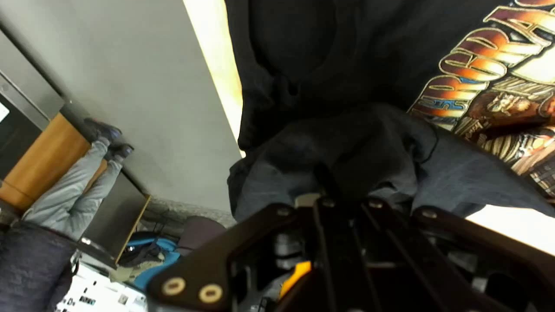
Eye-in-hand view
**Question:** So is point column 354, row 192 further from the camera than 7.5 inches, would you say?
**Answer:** Nope

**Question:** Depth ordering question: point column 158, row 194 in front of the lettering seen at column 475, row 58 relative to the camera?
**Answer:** Nope

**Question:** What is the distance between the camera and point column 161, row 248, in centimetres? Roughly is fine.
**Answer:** 328 centimetres

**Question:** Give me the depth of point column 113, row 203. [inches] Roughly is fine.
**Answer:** 106 inches

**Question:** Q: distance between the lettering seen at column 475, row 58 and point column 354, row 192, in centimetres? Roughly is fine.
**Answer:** 18 centimetres

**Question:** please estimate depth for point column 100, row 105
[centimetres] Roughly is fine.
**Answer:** 221 centimetres

